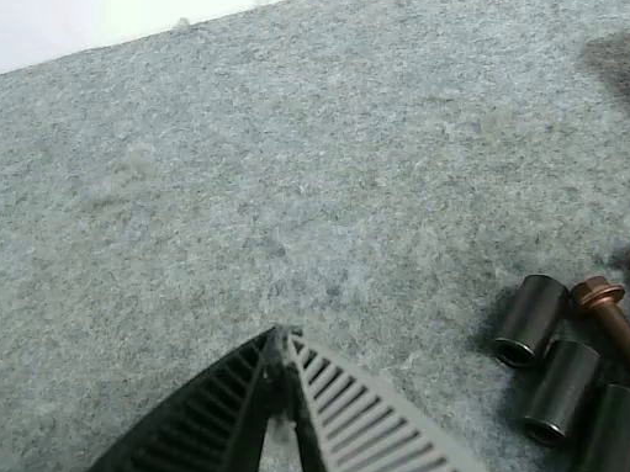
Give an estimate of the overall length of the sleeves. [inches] 1.4 in.
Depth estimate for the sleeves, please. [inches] 7.4 in.
